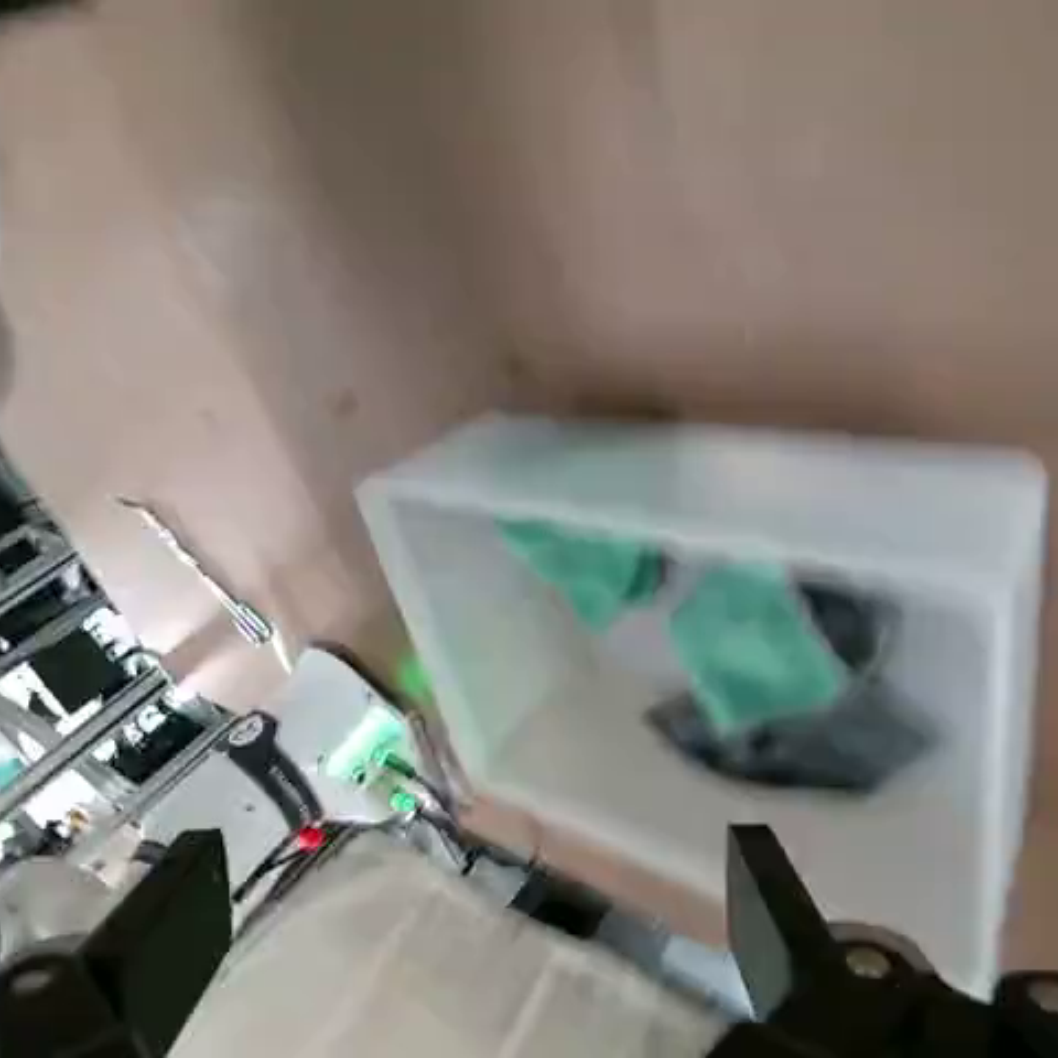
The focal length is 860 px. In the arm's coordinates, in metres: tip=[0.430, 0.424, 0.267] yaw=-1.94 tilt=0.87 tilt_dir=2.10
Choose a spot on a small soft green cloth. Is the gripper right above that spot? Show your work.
Small soft green cloth: at (757, 660)
Spot straight below the gripper: (938, 275)
Offset right in the image ≈ -0.016 m
Offset up in the image ≈ -0.192 m
Image right, in the arm's axes = (cos(yaw), sin(yaw)) = (cos(-1.94), sin(-1.94)) = (-0.361, -0.933)
Image up, in the arm's axes = (-sin(yaw), cos(yaw)) = (0.933, -0.361)
Move = offset right × image right + offset up × image up = -0.016 × (-0.361, -0.933) + (-0.192) × (0.933, -0.361) = (-0.173, 0.084) m
Target = tip + move = (0.430, 0.424) + (-0.173, 0.084) = (0.257, 0.508) m
Length of the move = √((-0.173)² + 0.084²) = 0.192 m
Lined up (within 0.02 m)? 0.192 ≥ 0.02, so no
